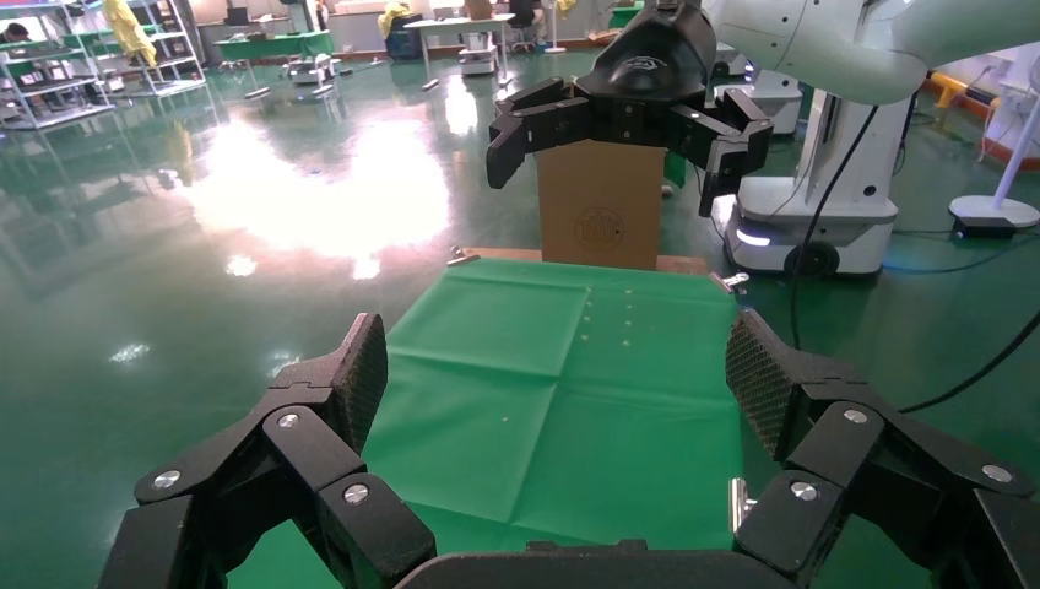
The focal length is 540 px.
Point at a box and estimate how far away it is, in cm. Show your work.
Pixel: (597, 177)
Opposite edges: (539, 198), (660, 208)
Size in pixels = sqrt((660 - 539)^2 + (208 - 198)^2) = 121 px
Actual size: about 35.8 cm
Distance = focal length * actual size / size in pixels = 540 * 35.8 / 121 = 159.8 cm
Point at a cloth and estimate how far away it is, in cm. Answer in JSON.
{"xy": [128, 30], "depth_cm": 479.1}
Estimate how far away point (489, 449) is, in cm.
70.3
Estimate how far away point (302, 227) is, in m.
2.58
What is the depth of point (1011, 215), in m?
2.12
